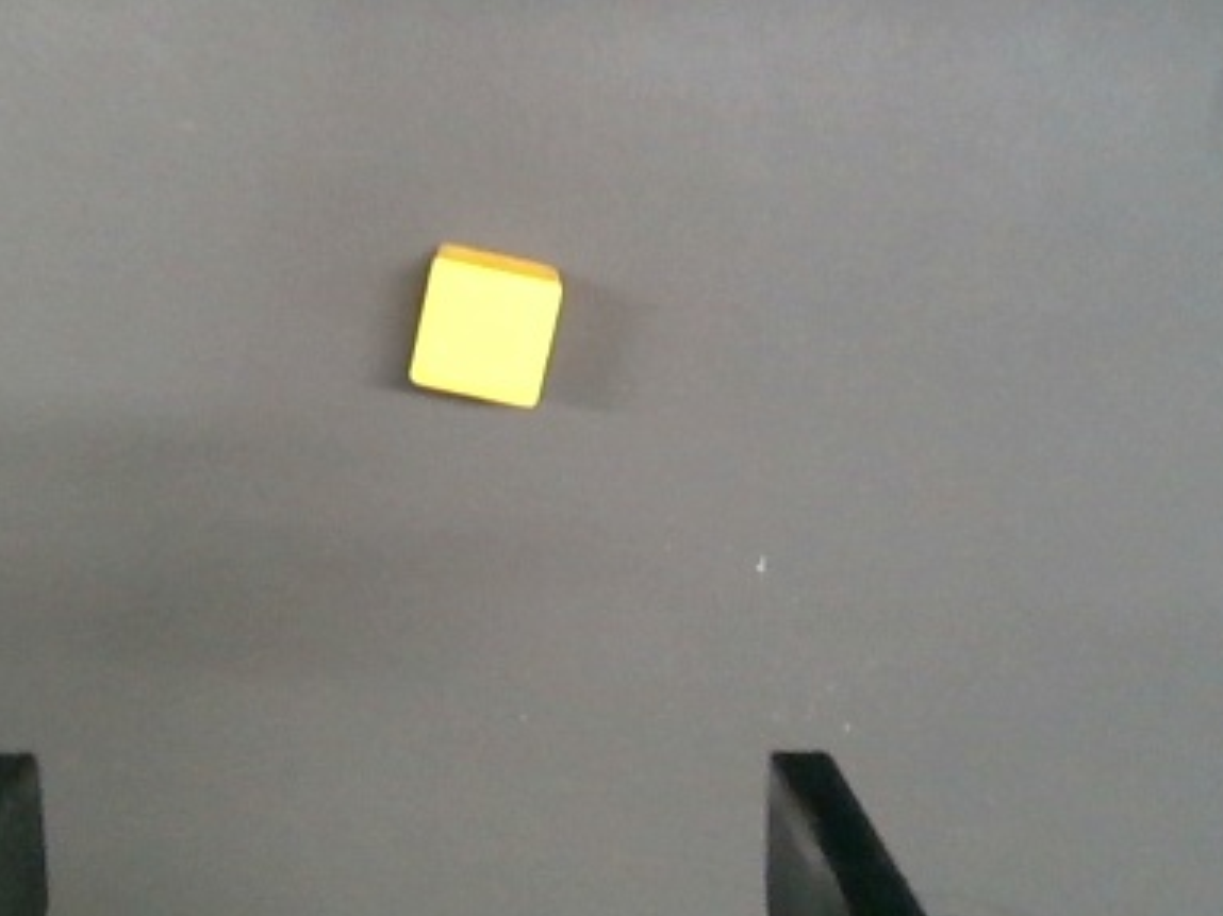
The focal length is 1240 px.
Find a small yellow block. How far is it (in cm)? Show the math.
Position in the image: (493, 307)
Endpoints: (471, 397), (502, 257)
Size in pixels = sqrt((502 - 471)^2 + (397 - 257)^2) = 143 px
Real size: about 5.5 cm
Distance from the camera = focal length * real size / size in pixels = 1240 * 5.5 / 143 = 47.7 cm
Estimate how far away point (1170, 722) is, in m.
0.553
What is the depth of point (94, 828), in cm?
57.5
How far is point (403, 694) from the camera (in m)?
0.558
